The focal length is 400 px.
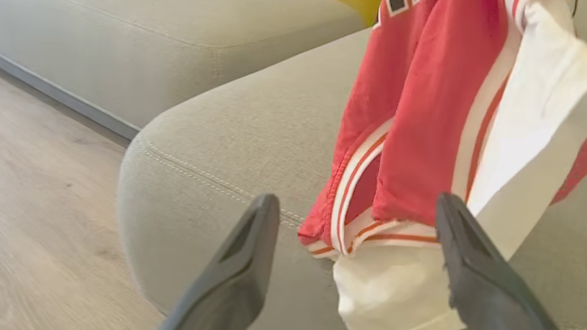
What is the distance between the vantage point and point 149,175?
17.84 inches

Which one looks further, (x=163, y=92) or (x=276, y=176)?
(x=163, y=92)

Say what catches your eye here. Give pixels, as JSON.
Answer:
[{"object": "hanging garment", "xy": [451, 82]}]

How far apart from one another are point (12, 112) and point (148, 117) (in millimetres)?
594

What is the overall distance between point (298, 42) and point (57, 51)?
1.914 feet

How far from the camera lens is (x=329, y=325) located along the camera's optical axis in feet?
1.137

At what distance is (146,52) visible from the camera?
80.9cm

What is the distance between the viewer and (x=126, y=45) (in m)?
0.837

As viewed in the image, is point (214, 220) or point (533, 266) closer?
point (533, 266)

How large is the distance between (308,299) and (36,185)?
0.829m

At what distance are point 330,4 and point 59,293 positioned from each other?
83.9cm

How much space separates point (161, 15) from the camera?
2.713 ft

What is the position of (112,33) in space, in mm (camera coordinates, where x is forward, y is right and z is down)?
(856, -355, -264)

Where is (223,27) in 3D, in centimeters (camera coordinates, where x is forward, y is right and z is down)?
(78.2, -13.1, -26.3)

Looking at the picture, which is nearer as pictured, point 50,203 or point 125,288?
point 125,288

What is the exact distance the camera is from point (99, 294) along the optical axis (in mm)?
715

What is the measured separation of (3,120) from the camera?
118.9cm

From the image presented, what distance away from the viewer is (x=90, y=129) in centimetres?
115.8
